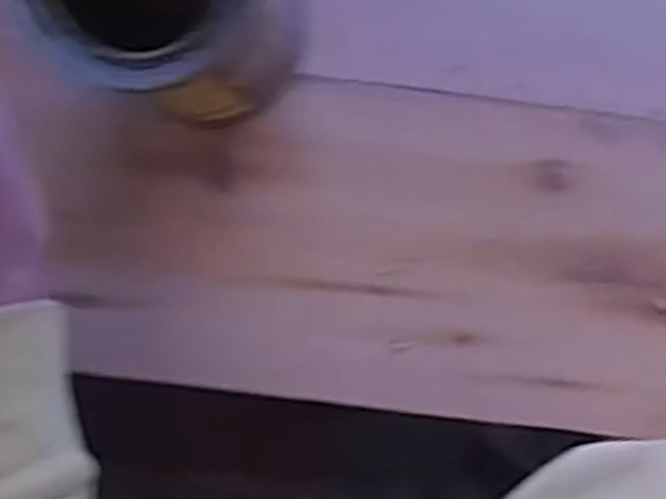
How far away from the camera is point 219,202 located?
1.429 feet

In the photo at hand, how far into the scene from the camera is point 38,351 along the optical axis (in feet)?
0.998

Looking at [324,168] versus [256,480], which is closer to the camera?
[324,168]

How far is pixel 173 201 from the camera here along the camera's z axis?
1.412ft

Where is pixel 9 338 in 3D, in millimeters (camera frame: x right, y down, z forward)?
(-89, 25, 290)

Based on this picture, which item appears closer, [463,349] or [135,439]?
[463,349]

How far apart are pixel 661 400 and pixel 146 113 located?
24.8 cm

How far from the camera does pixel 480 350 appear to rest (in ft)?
1.397

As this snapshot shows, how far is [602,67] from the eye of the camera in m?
0.422

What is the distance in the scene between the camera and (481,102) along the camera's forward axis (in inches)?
16.92

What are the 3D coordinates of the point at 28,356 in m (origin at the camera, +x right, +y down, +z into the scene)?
(-0.086, 0.031, 0.298)

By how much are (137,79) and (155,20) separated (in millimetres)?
87

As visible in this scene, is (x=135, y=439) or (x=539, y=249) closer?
(x=539, y=249)

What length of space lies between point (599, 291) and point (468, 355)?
6.4cm

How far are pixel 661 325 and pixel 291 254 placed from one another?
0.534ft

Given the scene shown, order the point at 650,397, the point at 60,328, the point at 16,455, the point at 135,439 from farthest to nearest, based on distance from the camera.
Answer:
the point at 135,439, the point at 650,397, the point at 60,328, the point at 16,455

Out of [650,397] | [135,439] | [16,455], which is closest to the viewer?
[16,455]

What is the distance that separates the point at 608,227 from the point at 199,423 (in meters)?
0.855

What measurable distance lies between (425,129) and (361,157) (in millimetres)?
31

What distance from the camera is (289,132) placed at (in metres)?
0.435

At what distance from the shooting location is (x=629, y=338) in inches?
16.39

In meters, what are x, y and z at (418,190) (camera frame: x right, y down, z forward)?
(0.038, -0.026, 0.432)

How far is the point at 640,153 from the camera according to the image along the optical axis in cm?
41.9
